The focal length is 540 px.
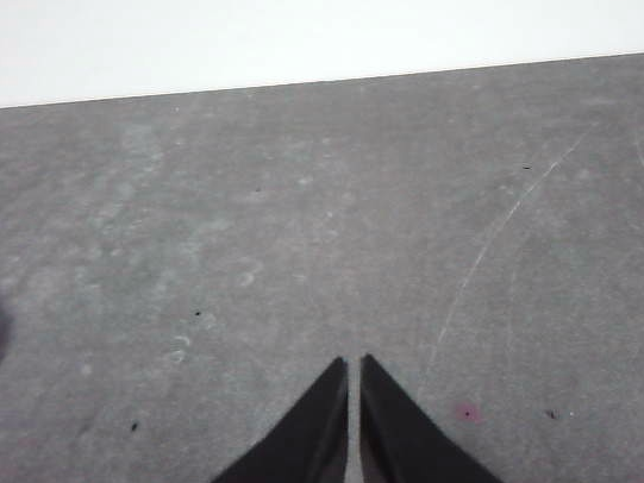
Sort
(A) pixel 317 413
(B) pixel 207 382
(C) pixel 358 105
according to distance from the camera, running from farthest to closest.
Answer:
(C) pixel 358 105 → (B) pixel 207 382 → (A) pixel 317 413

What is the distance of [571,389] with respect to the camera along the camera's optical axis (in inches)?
9.86

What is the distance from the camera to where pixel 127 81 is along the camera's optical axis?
0.70 meters

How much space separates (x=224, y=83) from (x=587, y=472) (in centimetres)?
61.6

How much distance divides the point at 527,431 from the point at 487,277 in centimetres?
11.3

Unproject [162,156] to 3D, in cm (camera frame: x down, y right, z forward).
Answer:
(-8.4, -15.7, 54.2)

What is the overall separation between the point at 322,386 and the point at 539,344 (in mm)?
209

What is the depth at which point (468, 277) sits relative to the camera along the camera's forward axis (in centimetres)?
33.0

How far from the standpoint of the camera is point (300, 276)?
1.152 ft

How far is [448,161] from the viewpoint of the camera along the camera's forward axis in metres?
0.47

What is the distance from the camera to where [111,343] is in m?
0.32

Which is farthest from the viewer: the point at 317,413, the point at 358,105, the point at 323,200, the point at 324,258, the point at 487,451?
the point at 358,105

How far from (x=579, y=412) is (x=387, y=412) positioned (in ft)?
0.61

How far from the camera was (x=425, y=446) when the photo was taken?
8.1 cm

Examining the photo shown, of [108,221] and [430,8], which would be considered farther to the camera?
[430,8]

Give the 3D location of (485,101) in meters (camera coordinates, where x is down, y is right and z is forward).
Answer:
(-0.153, 0.178, 0.580)

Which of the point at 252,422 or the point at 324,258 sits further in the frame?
the point at 324,258

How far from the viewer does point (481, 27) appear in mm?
654

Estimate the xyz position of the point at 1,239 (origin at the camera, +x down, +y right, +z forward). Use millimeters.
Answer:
(-1, -248, 433)

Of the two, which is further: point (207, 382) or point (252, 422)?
point (207, 382)

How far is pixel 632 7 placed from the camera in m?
0.64

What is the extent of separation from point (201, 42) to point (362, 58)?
0.652 feet

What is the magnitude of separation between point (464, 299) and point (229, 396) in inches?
5.69
